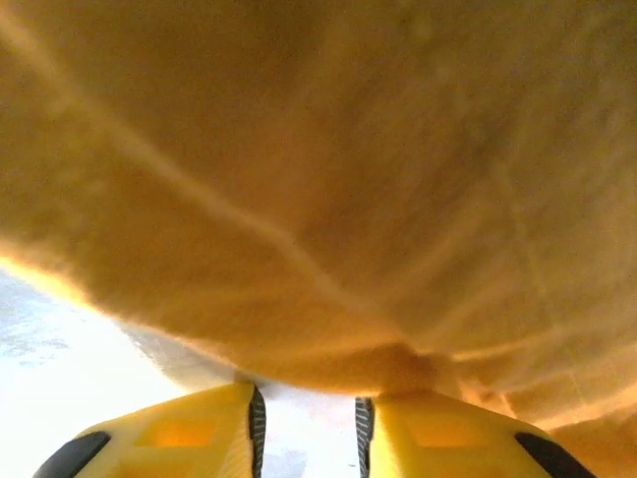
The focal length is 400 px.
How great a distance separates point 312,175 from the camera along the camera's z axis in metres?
0.070

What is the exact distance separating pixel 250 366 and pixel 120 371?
2.9 centimetres

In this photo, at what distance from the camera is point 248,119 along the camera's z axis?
63mm

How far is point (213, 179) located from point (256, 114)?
13 mm

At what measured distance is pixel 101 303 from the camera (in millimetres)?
70

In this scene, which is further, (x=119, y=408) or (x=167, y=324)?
(x=119, y=408)

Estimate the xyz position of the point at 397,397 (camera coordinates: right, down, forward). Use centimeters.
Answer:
(1.5, 3.1, 7.7)

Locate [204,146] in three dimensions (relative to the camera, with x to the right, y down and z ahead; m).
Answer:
(-0.018, -0.015, 0.064)

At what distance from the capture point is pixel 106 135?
2.37 inches

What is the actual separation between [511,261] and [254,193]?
2.21 inches

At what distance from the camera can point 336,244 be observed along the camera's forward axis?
0.256 feet

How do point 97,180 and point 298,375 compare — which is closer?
point 97,180

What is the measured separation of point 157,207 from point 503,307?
2.97 inches

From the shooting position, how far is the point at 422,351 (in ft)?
0.298

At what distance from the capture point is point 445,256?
8.2 centimetres

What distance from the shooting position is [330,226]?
76 millimetres

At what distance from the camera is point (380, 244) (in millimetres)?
79

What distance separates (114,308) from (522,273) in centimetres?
8.3

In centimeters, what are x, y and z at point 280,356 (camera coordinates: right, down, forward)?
(-0.8, 2.4, 8.2)
